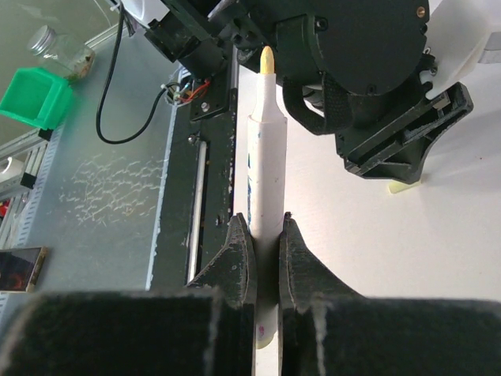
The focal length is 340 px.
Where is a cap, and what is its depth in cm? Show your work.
Pixel: (43, 38)
Opposite edges: (31, 52), (51, 28)
Size in the image = sqrt((51 - 31)^2 + (52 - 28)^2) = 31 px
True size: about 6.8 cm
Depth = focal length * true size / size in the image = 340 * 6.8 / 31 = 74.6 cm
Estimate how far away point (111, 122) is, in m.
0.664
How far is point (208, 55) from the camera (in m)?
0.524
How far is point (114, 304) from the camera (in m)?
0.034
